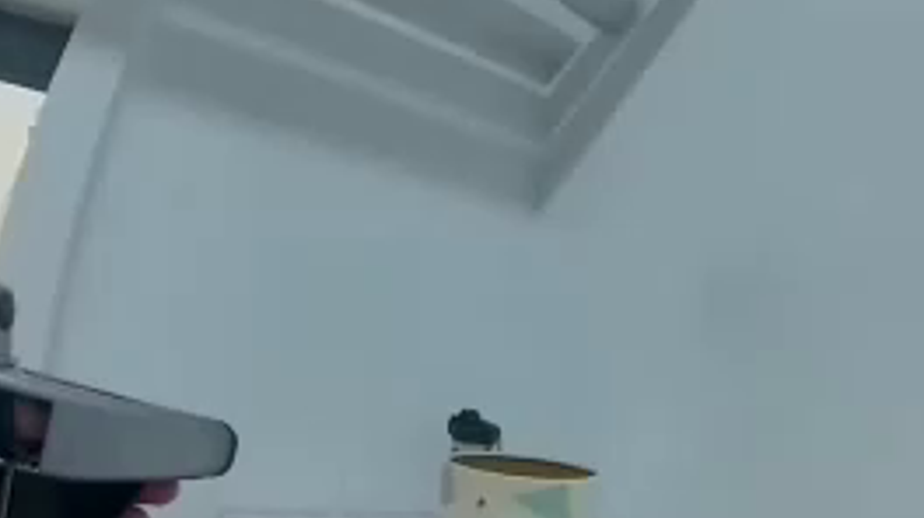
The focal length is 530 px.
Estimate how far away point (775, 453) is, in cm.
69.5
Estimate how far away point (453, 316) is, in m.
1.147
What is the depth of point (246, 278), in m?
0.922
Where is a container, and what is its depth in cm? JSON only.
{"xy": [516, 502], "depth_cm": 49.7}
